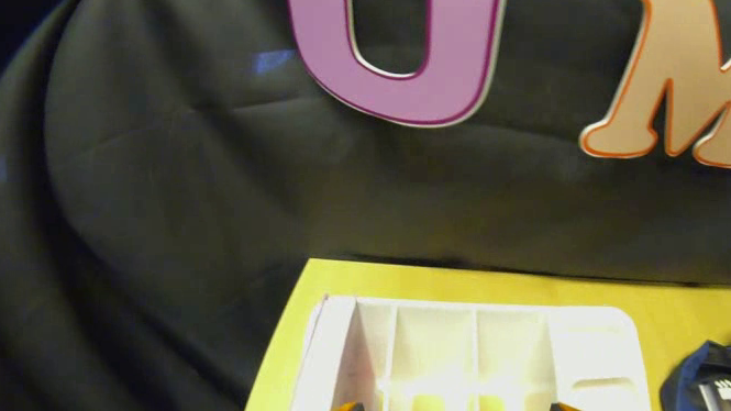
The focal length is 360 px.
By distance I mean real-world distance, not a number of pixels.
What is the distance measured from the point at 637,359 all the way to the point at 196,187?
617 millimetres

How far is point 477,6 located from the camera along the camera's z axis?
26.8 centimetres

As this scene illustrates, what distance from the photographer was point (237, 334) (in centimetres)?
66.8

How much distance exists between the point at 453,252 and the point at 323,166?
259 millimetres

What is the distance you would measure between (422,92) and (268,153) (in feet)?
0.753

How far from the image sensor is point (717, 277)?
0.423 metres

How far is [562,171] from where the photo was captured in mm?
389

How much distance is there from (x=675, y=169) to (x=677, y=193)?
0.165ft

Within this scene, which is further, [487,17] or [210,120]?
[210,120]

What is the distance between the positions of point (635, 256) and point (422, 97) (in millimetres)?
446

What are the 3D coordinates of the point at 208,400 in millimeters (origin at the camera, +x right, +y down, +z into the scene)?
(-397, 462, 633)

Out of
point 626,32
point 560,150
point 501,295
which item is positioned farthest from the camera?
point 501,295

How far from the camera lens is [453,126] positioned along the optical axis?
0.389m

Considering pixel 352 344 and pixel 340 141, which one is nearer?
pixel 352 344

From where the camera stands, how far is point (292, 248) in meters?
0.621

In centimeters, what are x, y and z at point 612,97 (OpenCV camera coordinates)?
(26.2, -15.6, 31.0)

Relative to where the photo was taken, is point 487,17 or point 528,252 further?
point 528,252

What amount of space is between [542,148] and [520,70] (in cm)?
11.4

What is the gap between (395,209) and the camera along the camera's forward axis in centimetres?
50.5

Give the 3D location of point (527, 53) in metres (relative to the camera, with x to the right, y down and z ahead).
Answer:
(0.150, -0.187, 0.306)

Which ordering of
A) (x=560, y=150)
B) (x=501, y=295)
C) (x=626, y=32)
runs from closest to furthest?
(x=626, y=32) < (x=560, y=150) < (x=501, y=295)

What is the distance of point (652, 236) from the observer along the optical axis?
1.351 ft

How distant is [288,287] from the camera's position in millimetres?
663
